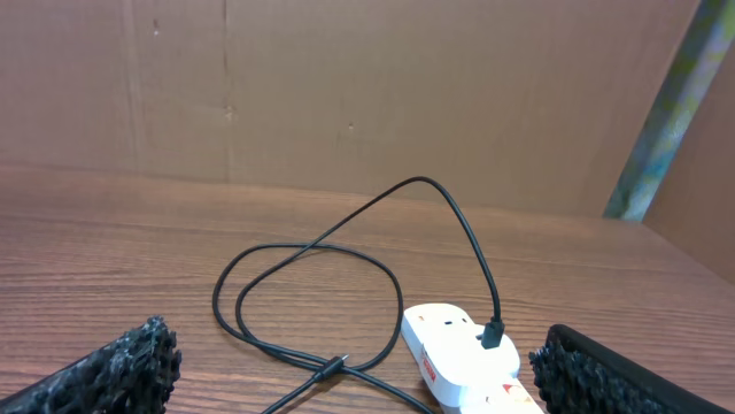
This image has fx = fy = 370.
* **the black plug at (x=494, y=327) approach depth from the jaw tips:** 14cm
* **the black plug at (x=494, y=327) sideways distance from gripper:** 9cm to the right
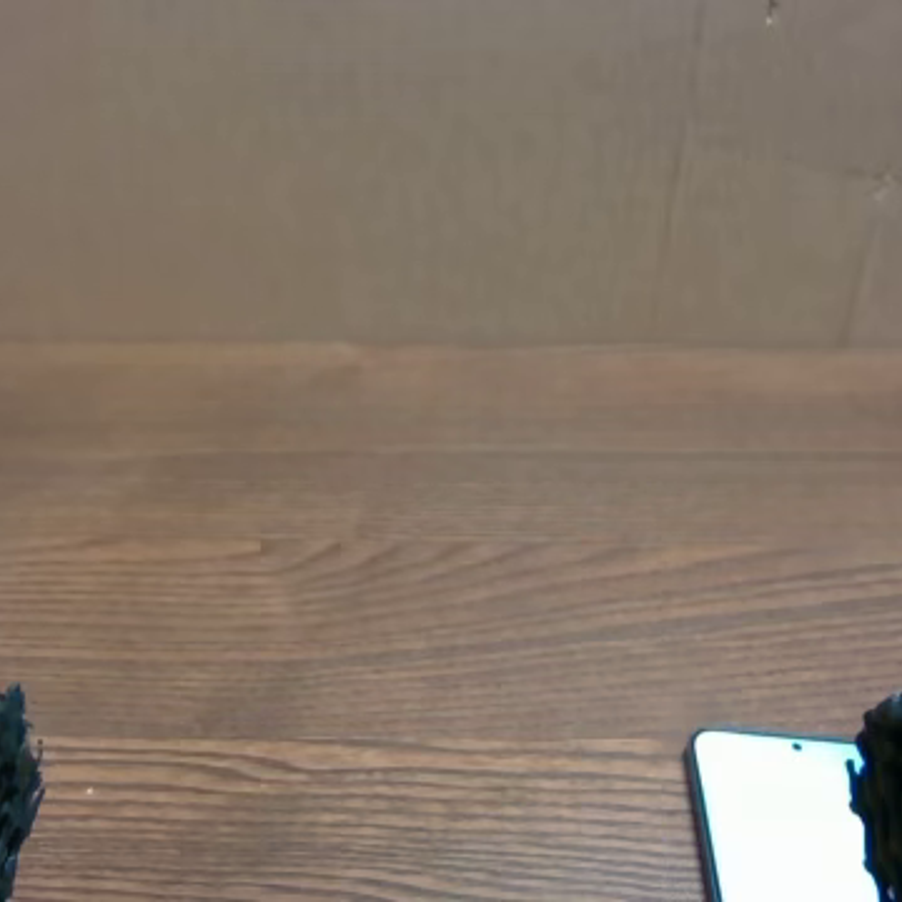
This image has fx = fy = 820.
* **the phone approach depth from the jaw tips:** 11cm
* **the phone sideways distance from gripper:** 12cm to the right
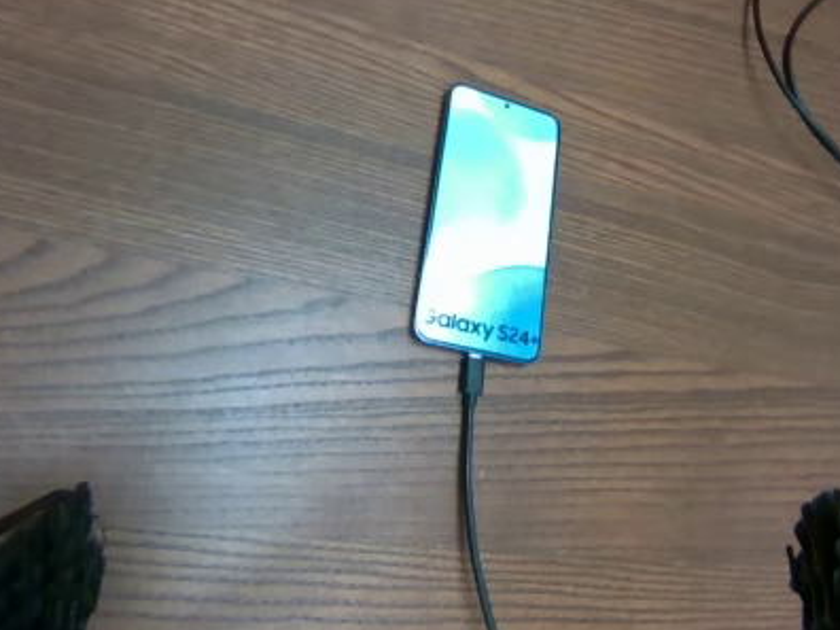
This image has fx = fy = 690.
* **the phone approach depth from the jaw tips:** 30cm
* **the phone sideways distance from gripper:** 4cm to the right
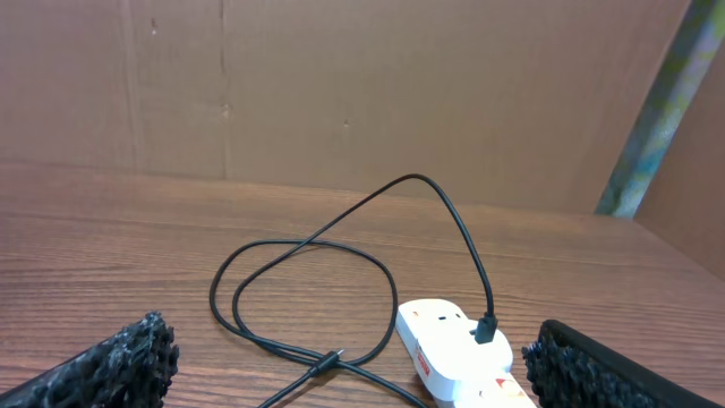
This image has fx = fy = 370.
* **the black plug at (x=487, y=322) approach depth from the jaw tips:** 13cm
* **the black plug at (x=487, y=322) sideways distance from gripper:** 9cm to the right
